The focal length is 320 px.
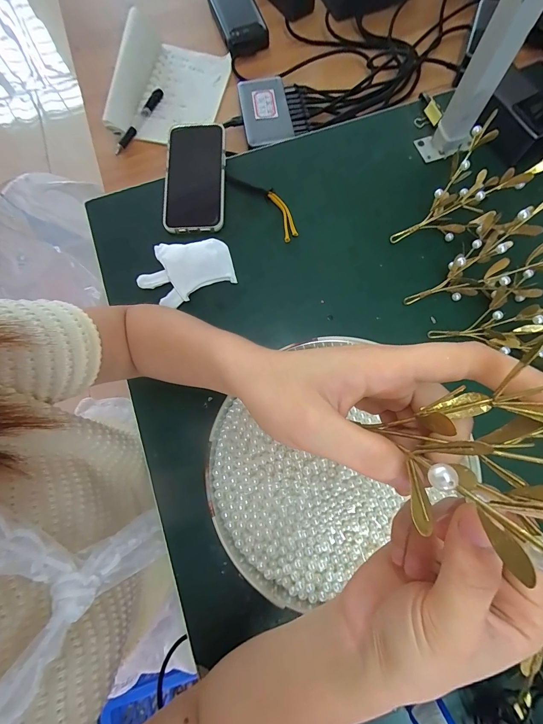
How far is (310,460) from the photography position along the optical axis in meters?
0.352

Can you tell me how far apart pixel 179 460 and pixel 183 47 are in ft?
2.291

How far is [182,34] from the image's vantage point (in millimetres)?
543

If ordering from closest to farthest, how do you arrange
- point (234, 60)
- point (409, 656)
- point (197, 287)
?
point (409, 656)
point (197, 287)
point (234, 60)

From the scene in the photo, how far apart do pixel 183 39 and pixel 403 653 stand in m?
0.823

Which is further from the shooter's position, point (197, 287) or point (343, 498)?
point (197, 287)

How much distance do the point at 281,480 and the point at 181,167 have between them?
0.474 metres

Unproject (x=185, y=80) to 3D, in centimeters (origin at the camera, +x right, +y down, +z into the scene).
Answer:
(-14.6, -48.2, 55.2)

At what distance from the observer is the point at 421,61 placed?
529mm

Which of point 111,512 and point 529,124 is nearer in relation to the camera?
point 111,512

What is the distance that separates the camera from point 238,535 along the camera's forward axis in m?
0.337

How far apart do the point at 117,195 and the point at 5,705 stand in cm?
51.9

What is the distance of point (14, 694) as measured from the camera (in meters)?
0.181

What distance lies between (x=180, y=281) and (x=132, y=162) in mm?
256

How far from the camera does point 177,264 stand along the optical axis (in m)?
0.415

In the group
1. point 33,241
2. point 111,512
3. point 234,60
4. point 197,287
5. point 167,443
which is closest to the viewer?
point 111,512

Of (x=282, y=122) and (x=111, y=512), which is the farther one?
(x=282, y=122)

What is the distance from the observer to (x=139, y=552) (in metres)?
0.318

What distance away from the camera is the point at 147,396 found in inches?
14.65

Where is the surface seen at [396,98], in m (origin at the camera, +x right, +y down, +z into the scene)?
(0.199, -0.419, 0.514)

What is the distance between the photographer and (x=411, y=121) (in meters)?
0.477

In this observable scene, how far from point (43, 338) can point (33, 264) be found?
522 mm

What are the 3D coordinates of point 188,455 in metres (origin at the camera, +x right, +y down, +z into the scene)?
(-0.097, 0.109, 0.377)
